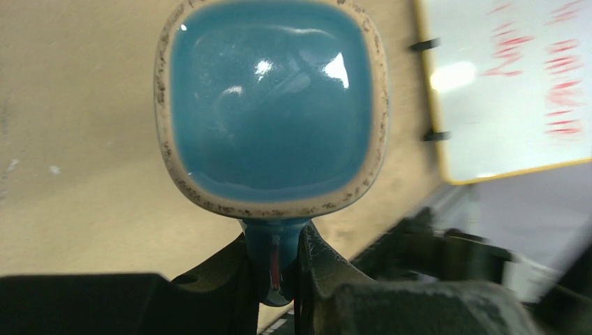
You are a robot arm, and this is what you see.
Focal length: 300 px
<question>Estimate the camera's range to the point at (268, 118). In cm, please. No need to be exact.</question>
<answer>9 cm.</answer>
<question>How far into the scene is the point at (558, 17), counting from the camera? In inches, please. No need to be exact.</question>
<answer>18 in.</answer>
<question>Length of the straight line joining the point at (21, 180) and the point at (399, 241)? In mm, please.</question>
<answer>458 mm.</answer>
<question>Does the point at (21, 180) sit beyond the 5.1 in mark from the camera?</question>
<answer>Yep.</answer>
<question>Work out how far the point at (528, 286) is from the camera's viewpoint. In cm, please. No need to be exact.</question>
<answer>37 cm.</answer>
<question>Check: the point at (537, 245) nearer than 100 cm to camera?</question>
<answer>Yep.</answer>
